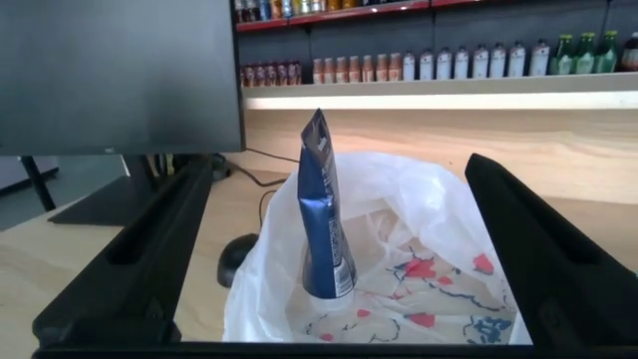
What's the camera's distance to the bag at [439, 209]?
37 centimetres
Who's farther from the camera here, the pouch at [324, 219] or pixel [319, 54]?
Pixel [319, 54]
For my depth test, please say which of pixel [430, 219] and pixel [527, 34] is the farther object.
Pixel [527, 34]
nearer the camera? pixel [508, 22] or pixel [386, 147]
Pixel [386, 147]
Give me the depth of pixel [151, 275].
7 centimetres
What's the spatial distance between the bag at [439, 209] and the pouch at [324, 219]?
17 centimetres
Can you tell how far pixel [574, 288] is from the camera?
7 centimetres
